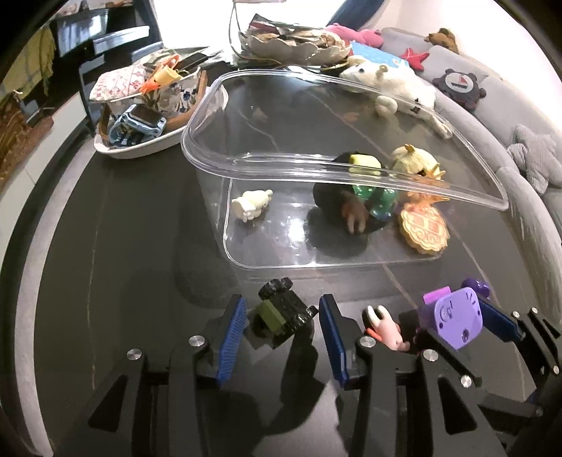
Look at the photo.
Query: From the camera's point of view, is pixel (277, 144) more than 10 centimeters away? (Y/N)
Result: Y
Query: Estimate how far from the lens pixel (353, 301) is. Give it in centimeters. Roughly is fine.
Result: around 15 centimeters
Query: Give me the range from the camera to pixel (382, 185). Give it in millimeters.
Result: around 78 millimeters
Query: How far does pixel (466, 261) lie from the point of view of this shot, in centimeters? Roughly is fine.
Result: around 18 centimeters
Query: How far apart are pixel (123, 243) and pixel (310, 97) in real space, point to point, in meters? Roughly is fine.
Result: around 0.22 meters
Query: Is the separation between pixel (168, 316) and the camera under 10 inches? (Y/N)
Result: Y
